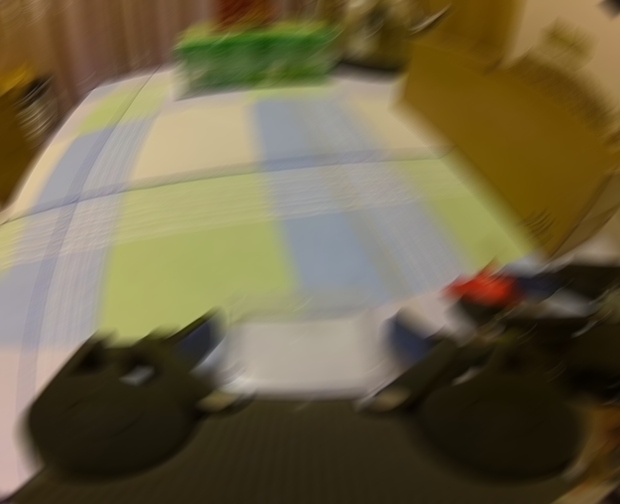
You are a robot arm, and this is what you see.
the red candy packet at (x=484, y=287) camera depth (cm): 17.6
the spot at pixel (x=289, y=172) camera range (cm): 28.1
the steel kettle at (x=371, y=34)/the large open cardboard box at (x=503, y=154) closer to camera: large open cardboard box
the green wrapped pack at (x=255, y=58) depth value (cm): 38.7
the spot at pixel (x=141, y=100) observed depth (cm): 39.4
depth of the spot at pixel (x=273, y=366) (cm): 16.1
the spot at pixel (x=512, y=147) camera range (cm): 23.3
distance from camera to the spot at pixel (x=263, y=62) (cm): 39.6
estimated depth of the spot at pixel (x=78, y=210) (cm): 23.2
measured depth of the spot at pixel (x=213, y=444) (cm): 4.5
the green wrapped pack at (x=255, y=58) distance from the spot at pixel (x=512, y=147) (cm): 38.9
